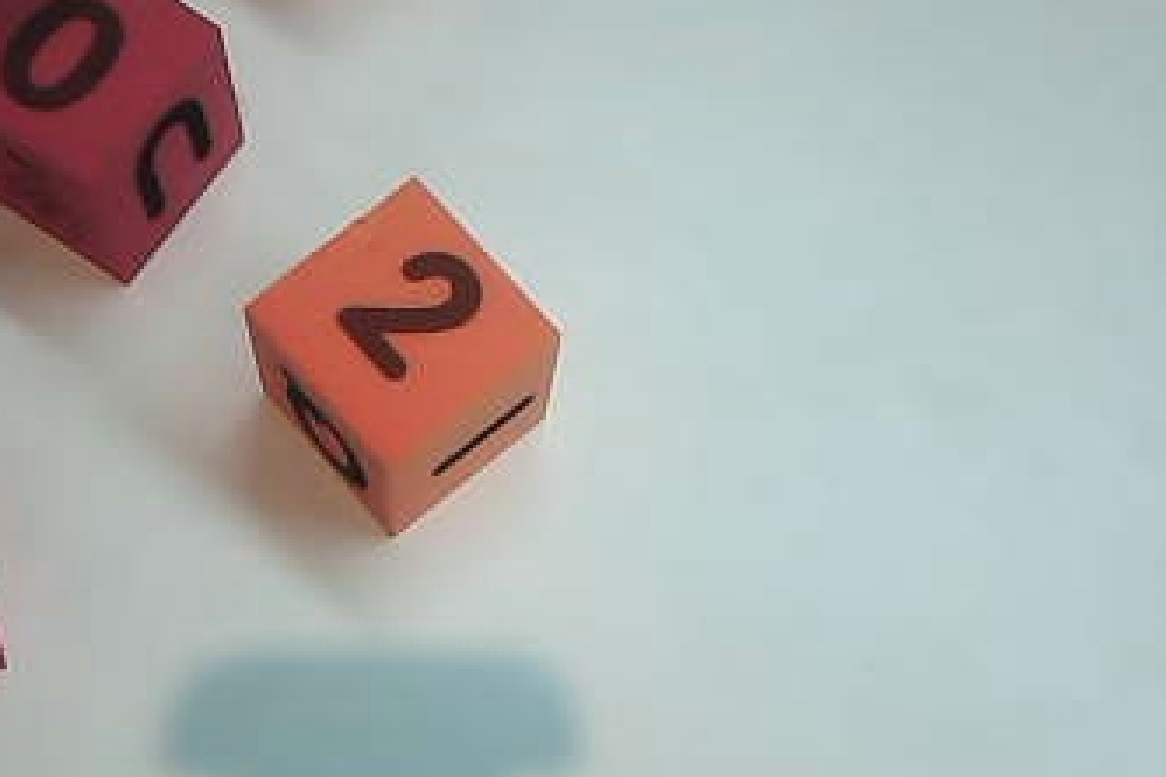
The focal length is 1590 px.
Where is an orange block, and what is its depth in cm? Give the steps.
Location: (400, 348)
Edges: (315, 253), (496, 458)
Apparent size = √((496 - 315)² + (458 - 253)²) = 273 px
Physical size ≈ 6.5 cm
Distance from the camera = focal length × physical size / apparent size = 1590 × 6.5 / 273 = 37.9 cm
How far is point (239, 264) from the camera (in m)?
0.407
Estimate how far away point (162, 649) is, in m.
0.379
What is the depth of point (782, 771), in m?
0.379
